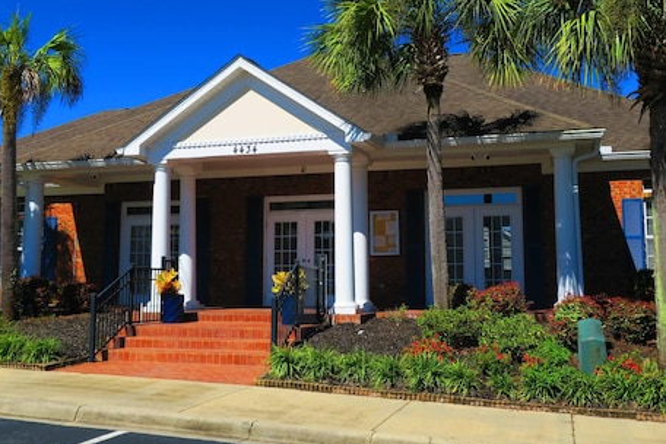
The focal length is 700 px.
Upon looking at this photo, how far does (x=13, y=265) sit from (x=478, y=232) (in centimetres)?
924

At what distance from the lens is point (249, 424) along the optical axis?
7.21 m

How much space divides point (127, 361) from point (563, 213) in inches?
308

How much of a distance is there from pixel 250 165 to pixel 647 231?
8472 millimetres

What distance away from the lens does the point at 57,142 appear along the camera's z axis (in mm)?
19098

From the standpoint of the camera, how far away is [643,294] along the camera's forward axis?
12748mm

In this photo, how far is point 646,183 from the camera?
1400cm

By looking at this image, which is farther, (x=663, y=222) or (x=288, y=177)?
(x=288, y=177)

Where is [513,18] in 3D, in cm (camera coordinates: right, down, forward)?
(270, -305, 1031)

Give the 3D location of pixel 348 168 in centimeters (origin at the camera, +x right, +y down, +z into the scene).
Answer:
(27, -96, 1246)

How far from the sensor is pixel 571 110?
15.6 meters

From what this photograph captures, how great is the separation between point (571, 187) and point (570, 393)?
5.30m

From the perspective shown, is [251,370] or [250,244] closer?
[251,370]

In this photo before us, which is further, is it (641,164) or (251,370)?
(641,164)

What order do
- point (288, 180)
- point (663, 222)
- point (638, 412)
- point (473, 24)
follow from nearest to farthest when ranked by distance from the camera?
point (638, 412) < point (663, 222) < point (473, 24) < point (288, 180)

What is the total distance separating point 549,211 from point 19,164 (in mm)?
11533

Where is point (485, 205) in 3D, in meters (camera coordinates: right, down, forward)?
(3.22, -0.36, 14.69)

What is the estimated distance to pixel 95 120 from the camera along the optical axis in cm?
2173

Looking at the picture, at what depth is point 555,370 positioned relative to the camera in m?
8.39

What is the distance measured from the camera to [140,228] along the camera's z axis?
56.7 ft

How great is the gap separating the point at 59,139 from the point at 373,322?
12243mm

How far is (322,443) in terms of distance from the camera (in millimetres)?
6878

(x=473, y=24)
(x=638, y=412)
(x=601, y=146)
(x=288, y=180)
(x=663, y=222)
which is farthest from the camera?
(x=288, y=180)
